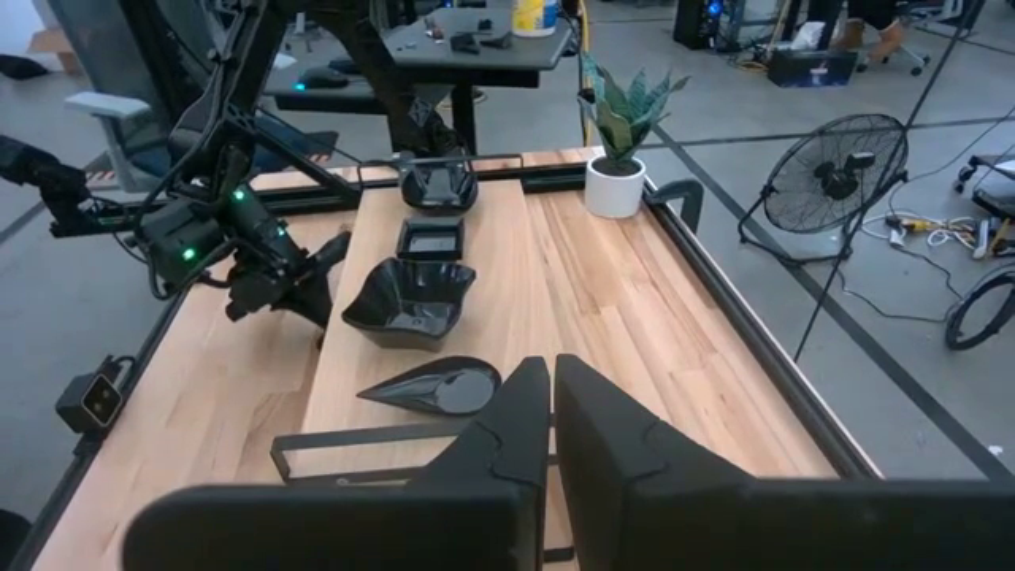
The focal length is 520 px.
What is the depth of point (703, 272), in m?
0.717
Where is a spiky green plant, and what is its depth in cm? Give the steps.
Pixel: (625, 113)
Edge pixels: (611, 174), (632, 81)
Size in the image = √((632 - 611)² + (174 - 81)²) = 95 px
Actual size ≈ 14.5 cm
Depth = focal length · actual size / size in the image = 520 · 14.5 / 95 = 79.4 cm
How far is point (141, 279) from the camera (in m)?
2.132
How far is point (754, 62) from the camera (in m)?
4.364
